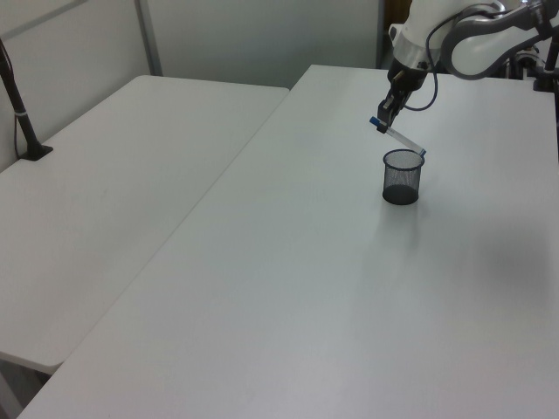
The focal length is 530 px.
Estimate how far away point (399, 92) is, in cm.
107.3
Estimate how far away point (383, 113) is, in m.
1.10
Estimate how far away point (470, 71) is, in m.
0.90
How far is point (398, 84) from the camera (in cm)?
106.3
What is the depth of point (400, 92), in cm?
108.1
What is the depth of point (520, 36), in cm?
84.8
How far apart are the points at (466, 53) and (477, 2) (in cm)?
12.2
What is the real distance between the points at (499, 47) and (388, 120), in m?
0.29
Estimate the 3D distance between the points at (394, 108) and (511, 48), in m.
0.30
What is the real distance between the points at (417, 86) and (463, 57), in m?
0.19
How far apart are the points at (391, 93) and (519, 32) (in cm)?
28.8
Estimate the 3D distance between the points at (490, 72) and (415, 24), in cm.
16.8
